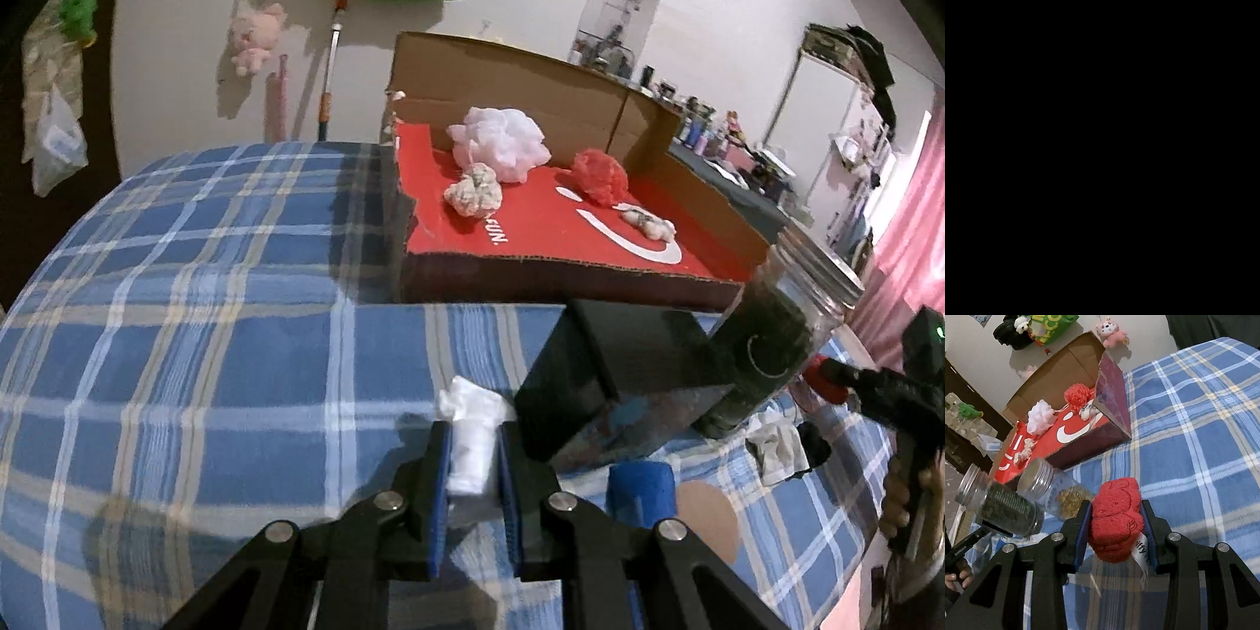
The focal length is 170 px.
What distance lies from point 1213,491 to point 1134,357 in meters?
1.290

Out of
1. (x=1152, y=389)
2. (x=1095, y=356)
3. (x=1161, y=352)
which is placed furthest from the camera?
(x=1161, y=352)

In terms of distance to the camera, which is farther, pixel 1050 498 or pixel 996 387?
pixel 996 387

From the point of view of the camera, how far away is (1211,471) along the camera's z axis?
4.64 inches

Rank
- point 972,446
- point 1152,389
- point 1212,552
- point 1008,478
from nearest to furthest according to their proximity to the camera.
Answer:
point 1212,552 → point 1152,389 → point 1008,478 → point 972,446

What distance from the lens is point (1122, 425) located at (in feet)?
0.635

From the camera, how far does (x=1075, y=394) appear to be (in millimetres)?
329

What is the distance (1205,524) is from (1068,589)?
14.3cm

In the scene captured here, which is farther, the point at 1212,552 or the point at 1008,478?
the point at 1008,478

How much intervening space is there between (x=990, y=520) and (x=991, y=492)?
0.130 ft

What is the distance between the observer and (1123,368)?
1119 millimetres

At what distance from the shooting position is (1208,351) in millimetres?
203

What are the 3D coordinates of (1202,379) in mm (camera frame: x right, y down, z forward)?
(142, -133, 179)

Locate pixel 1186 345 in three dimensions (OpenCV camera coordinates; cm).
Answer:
(51.9, -80.4, 72.5)

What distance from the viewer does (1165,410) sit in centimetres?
19.3

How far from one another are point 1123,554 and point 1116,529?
0.053ft

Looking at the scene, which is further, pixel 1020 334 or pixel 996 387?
pixel 996 387

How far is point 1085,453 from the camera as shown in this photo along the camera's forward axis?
0.225 metres

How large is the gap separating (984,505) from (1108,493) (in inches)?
6.26

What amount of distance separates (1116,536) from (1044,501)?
7.9cm

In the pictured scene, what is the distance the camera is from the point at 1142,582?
4.16 inches

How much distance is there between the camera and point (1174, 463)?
0.147 metres

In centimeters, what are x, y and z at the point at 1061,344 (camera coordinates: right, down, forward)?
(-33.4, -97.2, 96.9)
